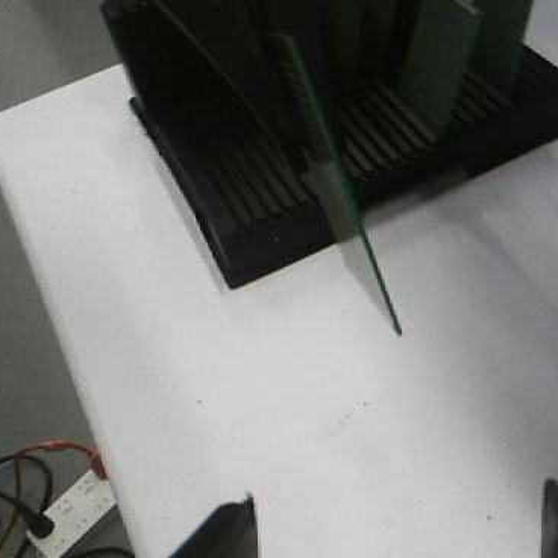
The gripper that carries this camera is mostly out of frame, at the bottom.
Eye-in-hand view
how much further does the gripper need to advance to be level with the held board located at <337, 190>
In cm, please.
Estimated 10.1 cm.

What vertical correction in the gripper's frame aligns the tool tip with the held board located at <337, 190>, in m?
Go 0.040 m up.

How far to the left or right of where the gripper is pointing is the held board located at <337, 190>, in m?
From here, 0.016 m to the left.

